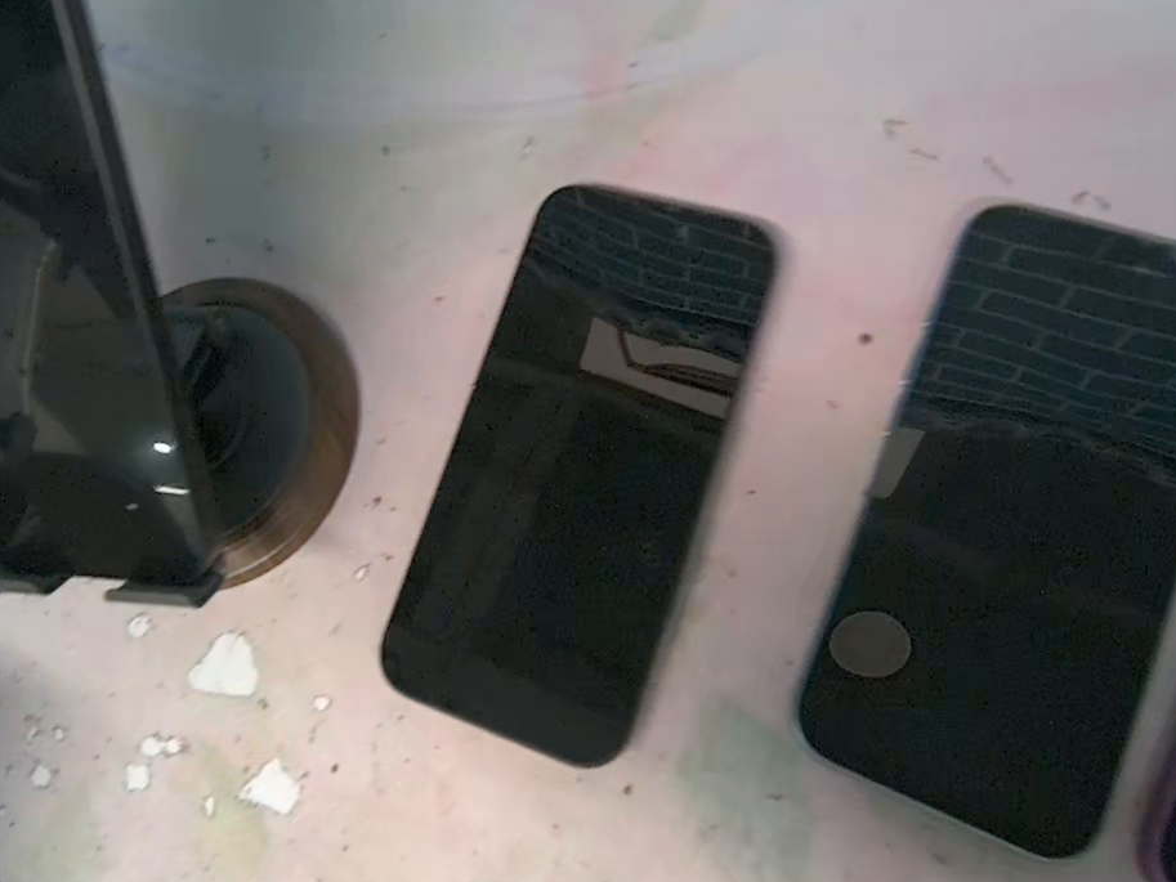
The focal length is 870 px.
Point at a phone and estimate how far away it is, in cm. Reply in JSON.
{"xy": [540, 586], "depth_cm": 23.5}
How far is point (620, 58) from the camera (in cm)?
27.7
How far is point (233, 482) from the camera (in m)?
0.252
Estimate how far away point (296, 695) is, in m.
0.246
